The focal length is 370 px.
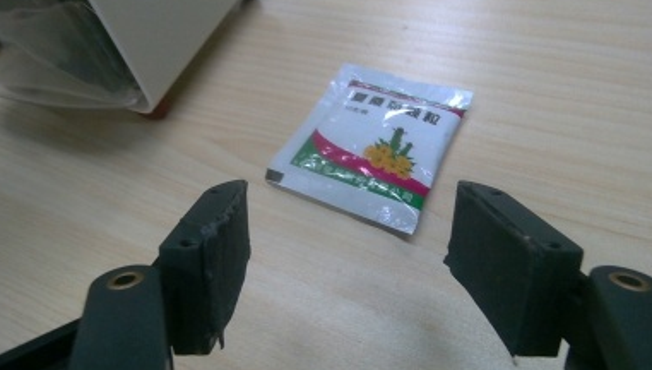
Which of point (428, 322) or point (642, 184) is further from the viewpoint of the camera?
point (642, 184)

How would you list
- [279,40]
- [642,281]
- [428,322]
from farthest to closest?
1. [279,40]
2. [428,322]
3. [642,281]

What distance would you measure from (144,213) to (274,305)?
74 millimetres

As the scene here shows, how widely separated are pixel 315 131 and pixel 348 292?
0.253ft

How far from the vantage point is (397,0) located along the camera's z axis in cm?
24.2

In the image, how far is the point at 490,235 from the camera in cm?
8.1

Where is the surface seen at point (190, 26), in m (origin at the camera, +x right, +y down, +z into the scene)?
(-0.069, -0.081, 0.186)

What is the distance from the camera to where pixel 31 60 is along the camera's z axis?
0.150 metres

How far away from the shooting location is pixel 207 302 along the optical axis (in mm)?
69

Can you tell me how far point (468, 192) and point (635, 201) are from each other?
0.105 meters

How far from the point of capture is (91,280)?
14.6 centimetres

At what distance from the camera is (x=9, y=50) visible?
147 mm

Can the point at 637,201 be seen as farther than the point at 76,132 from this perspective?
No

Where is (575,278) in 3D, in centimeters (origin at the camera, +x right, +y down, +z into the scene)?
(4.5, 1.7, 6.7)

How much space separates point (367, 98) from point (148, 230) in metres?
0.118

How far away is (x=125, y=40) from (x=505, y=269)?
0.515ft

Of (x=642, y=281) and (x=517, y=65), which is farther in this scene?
(x=517, y=65)

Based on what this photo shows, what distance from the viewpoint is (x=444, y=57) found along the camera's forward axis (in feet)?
0.679

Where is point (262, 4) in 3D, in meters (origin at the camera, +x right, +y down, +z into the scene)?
(-0.044, -0.125, 0.253)

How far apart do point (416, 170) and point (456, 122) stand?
0.115 feet

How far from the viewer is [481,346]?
0.405ft

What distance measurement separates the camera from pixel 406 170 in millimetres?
157

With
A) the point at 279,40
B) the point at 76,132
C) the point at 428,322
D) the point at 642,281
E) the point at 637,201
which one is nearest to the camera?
the point at 642,281
